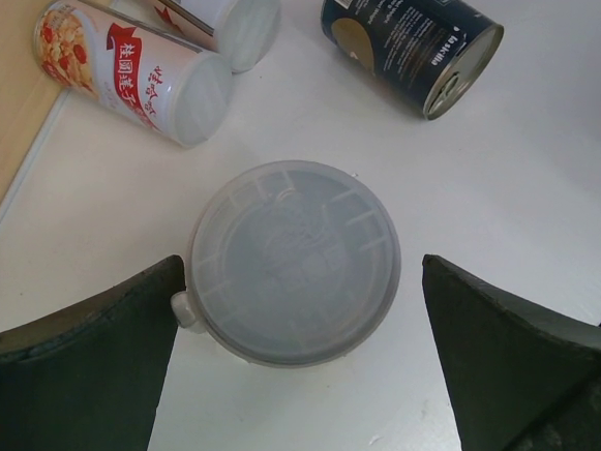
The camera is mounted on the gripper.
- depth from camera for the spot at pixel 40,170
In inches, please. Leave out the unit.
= 11.7
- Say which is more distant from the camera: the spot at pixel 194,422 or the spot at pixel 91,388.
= spot at pixel 194,422
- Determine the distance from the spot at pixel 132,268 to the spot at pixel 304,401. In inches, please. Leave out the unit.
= 5.5
